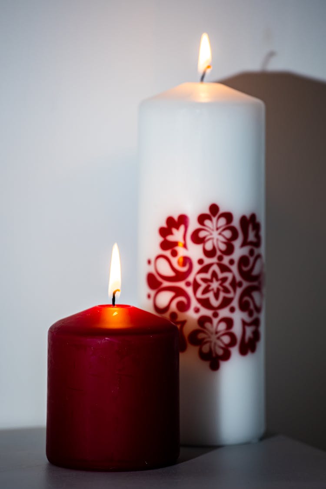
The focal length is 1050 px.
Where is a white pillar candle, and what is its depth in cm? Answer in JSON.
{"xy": [207, 251], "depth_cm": 59.7}
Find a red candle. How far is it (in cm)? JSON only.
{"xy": [112, 390], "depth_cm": 52.7}
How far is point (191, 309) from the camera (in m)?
0.598
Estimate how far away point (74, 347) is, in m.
0.532
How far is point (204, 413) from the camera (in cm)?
59.6
